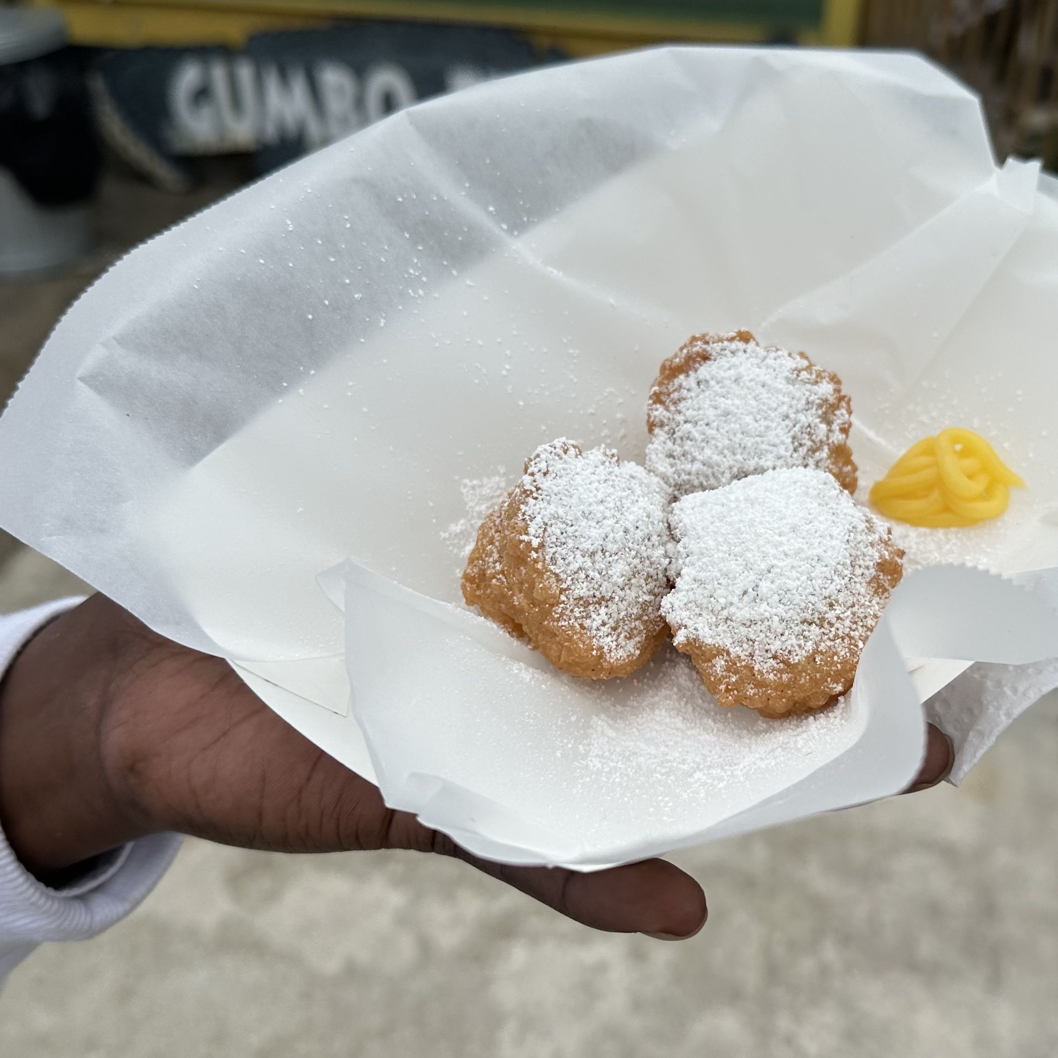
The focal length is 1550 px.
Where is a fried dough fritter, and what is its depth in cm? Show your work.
Location: (778, 590)
Opposite edges: (763, 714), (793, 467)
Apparent size = √((793 - 763)² + (714 - 467)²) = 249 px
Actual size ≈ 5.0 cm
Depth = focal length × actual size / apparent size = 1550 × 5.0 / 249 = 31.1 cm
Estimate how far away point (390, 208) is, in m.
0.331
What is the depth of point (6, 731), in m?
0.318
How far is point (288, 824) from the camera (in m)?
0.295
